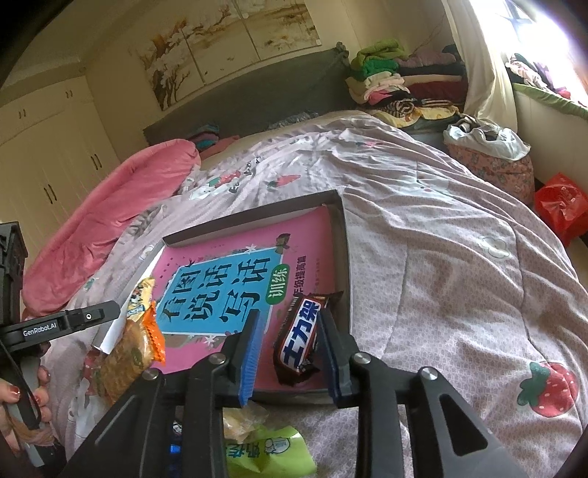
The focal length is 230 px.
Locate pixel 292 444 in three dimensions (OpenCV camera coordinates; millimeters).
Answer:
(0, 112, 100)

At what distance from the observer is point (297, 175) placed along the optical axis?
45.7cm

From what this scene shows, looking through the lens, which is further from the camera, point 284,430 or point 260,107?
point 260,107

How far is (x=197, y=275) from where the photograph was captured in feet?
0.895

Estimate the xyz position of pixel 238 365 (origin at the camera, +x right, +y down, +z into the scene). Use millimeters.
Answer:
(-19, 39, 74)

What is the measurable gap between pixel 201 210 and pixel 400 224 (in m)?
0.387

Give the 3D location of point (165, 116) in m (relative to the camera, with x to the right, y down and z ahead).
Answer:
(-1.322, -1.479, 1.763)

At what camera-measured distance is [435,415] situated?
44mm

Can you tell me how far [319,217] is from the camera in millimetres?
264

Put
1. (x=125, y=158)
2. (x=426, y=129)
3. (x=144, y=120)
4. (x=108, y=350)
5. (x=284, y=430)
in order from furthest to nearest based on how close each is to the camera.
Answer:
(x=125, y=158), (x=144, y=120), (x=426, y=129), (x=108, y=350), (x=284, y=430)

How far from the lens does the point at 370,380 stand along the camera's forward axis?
0.207 feet

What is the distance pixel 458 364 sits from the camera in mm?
104

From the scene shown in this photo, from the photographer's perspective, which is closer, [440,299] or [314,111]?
[440,299]

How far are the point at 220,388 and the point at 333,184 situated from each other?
36.4 centimetres

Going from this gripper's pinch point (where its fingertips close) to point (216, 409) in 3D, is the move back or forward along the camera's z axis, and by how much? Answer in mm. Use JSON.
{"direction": "back", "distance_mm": 74}

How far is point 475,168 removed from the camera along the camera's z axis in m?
0.808

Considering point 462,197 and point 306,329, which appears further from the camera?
point 462,197

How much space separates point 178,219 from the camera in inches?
18.33

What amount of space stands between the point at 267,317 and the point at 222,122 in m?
2.155

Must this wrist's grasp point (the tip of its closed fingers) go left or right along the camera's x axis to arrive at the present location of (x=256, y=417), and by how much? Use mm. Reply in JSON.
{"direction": "left", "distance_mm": 23}

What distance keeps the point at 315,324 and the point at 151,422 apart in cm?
11.4

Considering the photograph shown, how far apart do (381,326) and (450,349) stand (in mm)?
57

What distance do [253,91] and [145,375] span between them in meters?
2.175

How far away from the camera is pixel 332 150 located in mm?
518

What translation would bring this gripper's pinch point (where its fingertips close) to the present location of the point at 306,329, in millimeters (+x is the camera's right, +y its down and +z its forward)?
(8, 10, 11)

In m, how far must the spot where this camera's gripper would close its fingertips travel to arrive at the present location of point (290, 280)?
0.083

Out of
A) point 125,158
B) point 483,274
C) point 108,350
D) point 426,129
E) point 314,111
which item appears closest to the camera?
point 483,274
